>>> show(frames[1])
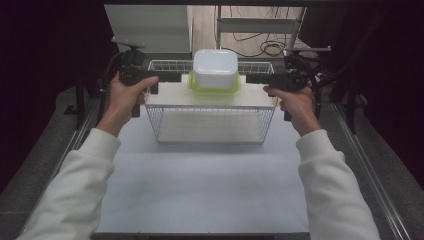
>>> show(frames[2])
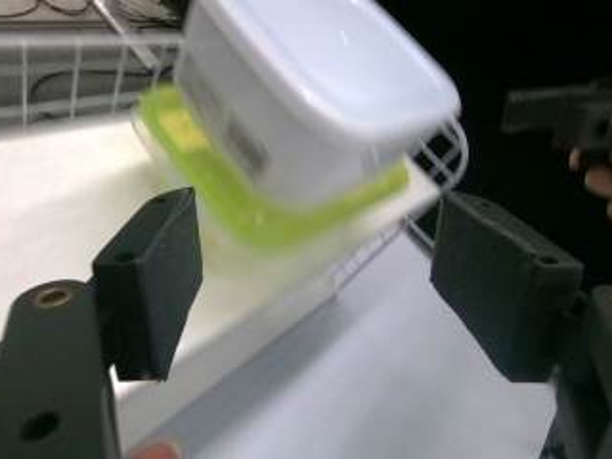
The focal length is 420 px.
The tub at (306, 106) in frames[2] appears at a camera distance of 154 millimetres.
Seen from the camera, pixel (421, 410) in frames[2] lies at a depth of 479 millimetres.
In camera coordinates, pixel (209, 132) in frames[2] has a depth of 203 millimetres.
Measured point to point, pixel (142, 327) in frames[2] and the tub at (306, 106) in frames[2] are 106 millimetres apart.
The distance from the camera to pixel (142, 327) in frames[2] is 76 millimetres.
